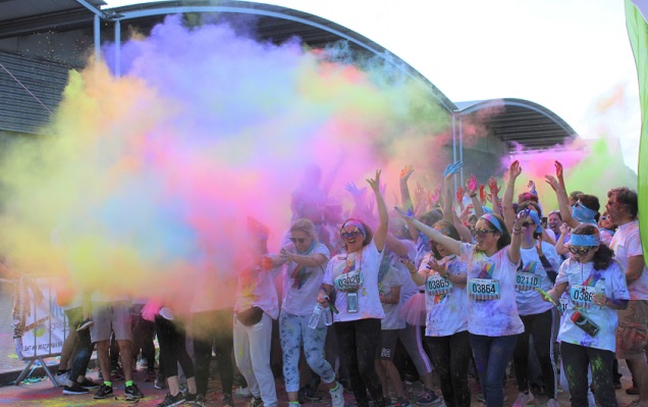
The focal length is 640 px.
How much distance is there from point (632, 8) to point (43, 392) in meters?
7.06

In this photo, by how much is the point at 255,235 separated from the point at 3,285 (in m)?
4.39

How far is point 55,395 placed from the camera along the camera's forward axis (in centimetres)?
707

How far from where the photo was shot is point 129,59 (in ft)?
27.8

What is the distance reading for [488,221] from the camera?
4973mm

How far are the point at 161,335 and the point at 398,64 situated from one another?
8.66 metres

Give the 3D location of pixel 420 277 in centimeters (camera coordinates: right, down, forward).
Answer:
(81, 63, 541)

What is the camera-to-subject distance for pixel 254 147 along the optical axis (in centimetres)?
730

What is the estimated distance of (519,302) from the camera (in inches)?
223

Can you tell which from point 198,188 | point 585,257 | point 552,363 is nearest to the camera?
point 585,257

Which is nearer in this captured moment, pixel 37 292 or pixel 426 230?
pixel 426 230

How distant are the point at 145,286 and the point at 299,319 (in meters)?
1.83

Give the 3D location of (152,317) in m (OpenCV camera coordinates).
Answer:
(-1.76, 1.17, 6.54)

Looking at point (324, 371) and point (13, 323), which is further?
point (13, 323)

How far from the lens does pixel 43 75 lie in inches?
502

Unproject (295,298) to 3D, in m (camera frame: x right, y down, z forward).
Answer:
(-0.27, 0.90, 6.06)

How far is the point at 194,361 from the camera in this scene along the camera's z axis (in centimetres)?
646

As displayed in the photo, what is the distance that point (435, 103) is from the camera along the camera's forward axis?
16.9 metres

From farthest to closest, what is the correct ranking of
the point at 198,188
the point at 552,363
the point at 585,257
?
the point at 198,188 > the point at 552,363 > the point at 585,257

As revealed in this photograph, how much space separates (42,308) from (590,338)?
6119mm

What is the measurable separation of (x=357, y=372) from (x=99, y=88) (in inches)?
172

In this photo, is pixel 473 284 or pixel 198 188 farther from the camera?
pixel 198 188

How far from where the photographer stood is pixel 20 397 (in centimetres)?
696
